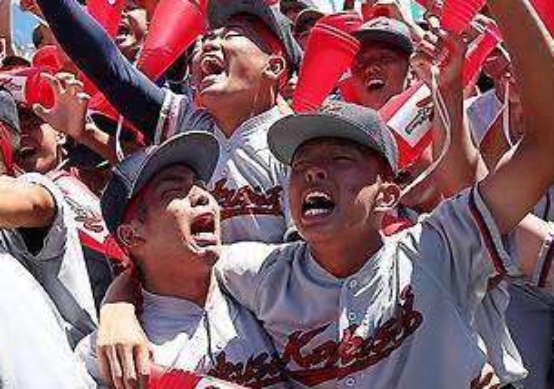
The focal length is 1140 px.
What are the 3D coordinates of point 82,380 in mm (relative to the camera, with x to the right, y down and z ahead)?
(-491, 470, 2850)

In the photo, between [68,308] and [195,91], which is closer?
[68,308]

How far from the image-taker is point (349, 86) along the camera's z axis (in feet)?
17.2

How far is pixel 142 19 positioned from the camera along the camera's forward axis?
6.67m

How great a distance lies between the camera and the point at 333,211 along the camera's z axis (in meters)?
3.01

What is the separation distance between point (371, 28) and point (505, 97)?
1209 millimetres

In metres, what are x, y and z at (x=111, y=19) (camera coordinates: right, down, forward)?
(-0.82, -0.87, 5.66)

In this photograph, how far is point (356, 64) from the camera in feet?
17.0

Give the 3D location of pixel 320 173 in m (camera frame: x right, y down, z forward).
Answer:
(0.12, -0.06, 3.06)

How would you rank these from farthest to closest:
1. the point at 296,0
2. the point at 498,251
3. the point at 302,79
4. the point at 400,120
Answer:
the point at 296,0 → the point at 302,79 → the point at 400,120 → the point at 498,251

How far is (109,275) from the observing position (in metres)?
4.51

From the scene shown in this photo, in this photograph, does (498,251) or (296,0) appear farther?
(296,0)

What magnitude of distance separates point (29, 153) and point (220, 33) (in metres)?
1.32

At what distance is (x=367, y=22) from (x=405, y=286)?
105 inches

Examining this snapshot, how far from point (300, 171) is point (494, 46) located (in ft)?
4.23

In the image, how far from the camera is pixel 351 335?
2.91 metres

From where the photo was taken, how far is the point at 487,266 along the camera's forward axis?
288 cm

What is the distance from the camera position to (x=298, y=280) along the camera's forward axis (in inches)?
121

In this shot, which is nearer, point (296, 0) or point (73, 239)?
point (73, 239)

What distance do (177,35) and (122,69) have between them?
3.05 feet

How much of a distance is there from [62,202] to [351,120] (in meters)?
0.83

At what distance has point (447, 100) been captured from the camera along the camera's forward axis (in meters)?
3.36

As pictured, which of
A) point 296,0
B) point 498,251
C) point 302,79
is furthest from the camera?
point 296,0
